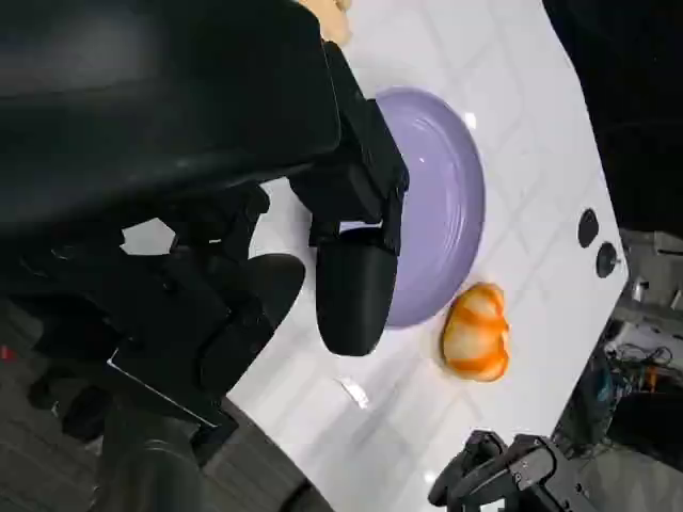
the spot at (637, 373) vs the plate seen at (448, 214) depth delta = 1581 mm
Distance (the plate seen at (448, 214), the spot at (637, 373)) = 2128 mm
depth at the spot at (620, 482) = 2573 mm
the spot at (479, 239) compared to the spot at (597, 381), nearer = the spot at (479, 239)
closer one (the spot at (294, 203), the spot at (598, 461)) = the spot at (294, 203)
